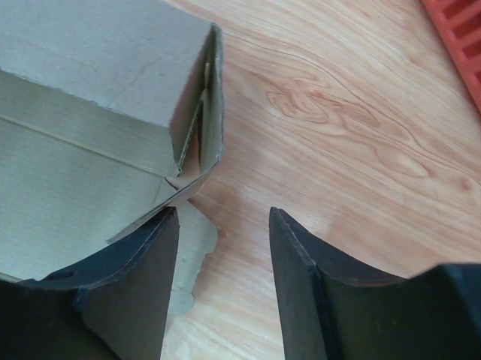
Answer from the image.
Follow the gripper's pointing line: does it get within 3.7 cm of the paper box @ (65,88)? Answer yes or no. No.
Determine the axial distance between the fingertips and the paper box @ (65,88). 1.1 cm.
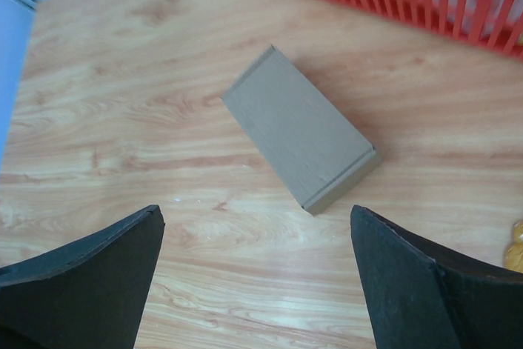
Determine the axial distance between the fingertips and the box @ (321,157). 13.8 cm.
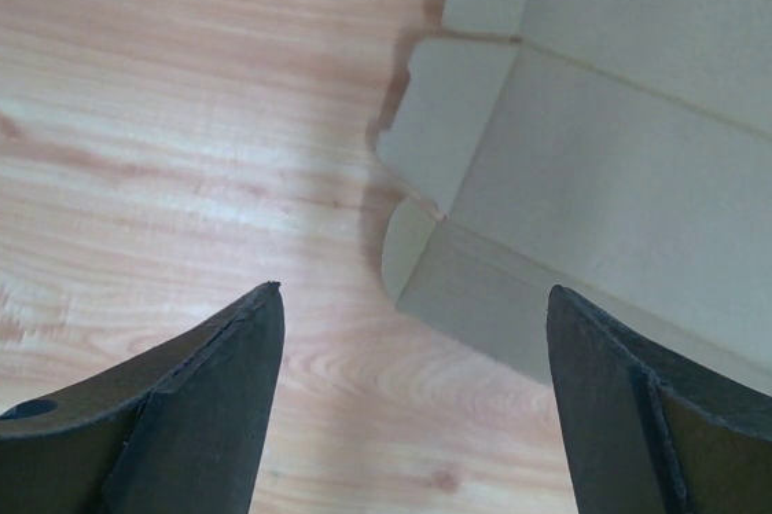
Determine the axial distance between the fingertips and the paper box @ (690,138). 11.0 cm.
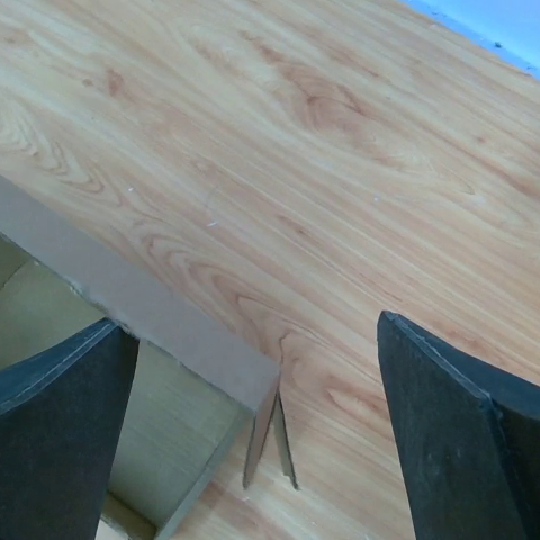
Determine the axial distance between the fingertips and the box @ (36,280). 11.3 cm.
